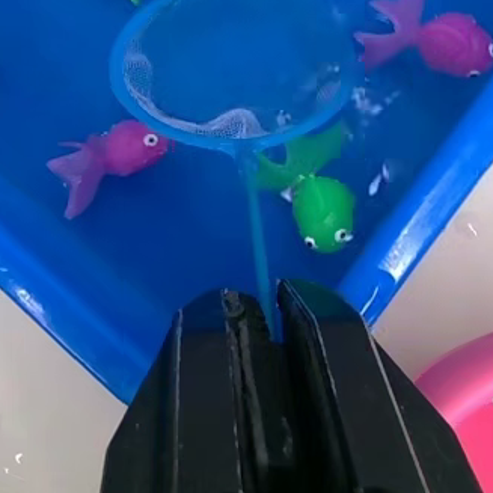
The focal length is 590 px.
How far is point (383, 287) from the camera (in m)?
0.119
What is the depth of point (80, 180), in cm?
18.5
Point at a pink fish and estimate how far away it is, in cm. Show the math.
Location: (456, 47)
Edge pixels: (372, 1), (458, 76)
Size in pixels = √((458 - 372)² + (76 - 1)²) = 114 px
Physical size ≈ 3.7 cm
Depth = focal length × physical size / size in pixels = 590 × 3.7 / 114 = 19.1 cm
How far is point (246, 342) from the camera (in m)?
0.075
